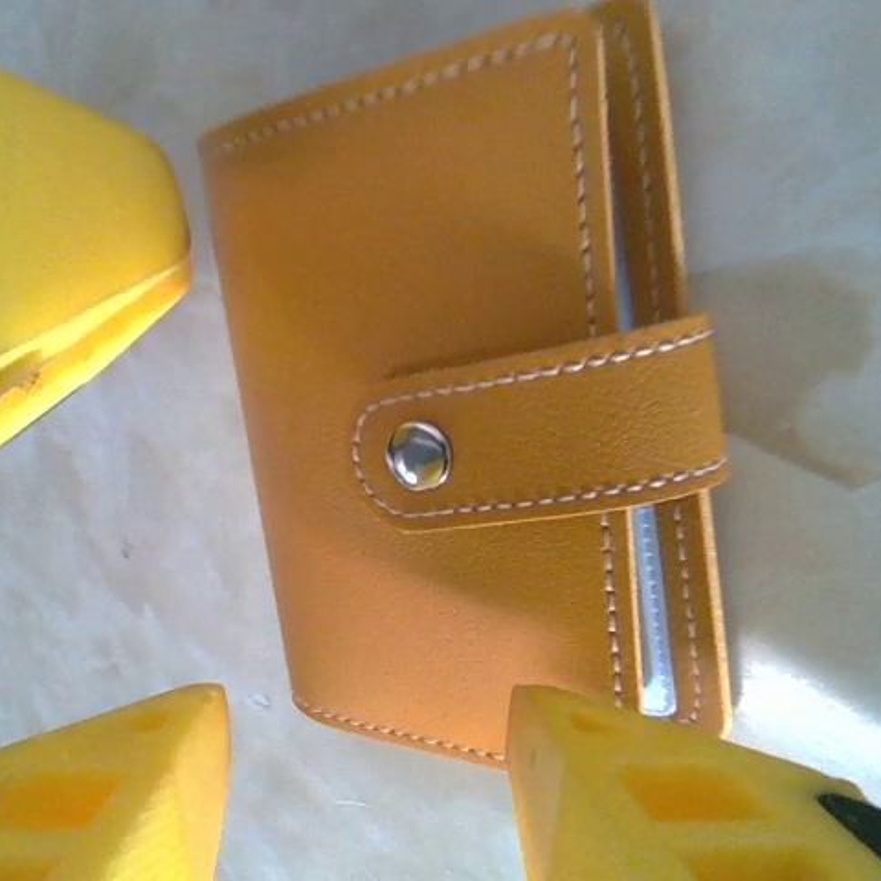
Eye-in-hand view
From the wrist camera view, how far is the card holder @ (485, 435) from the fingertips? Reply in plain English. About 4.0 centimeters.
